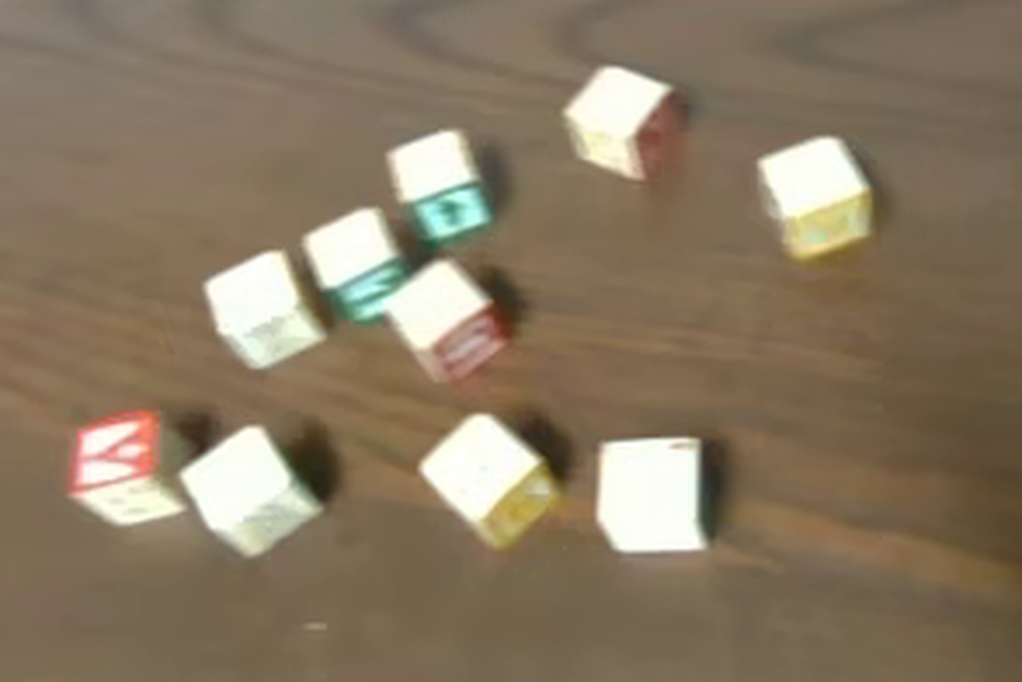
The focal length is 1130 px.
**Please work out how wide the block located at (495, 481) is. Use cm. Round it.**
~4 cm

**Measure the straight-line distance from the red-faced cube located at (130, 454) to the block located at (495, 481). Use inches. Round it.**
~6 in

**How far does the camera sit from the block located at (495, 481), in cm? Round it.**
~39 cm

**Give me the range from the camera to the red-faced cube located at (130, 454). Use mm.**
~420 mm

